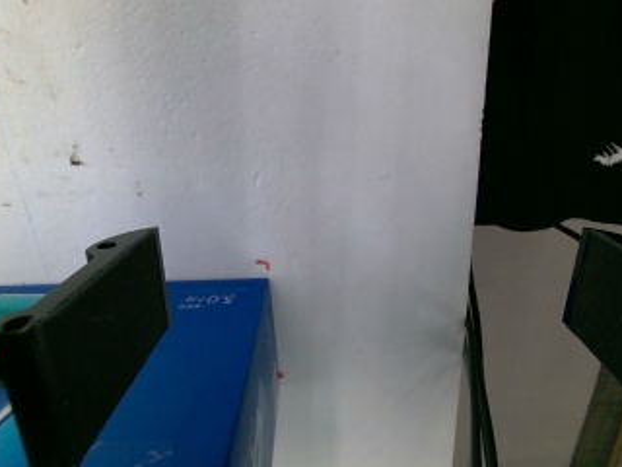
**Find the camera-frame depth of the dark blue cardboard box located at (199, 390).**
19.8 centimetres

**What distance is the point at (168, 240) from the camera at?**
29.3 centimetres

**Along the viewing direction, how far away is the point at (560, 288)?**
102.2 centimetres

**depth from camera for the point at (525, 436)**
121.4 centimetres

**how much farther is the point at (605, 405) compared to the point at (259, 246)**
87.5 centimetres

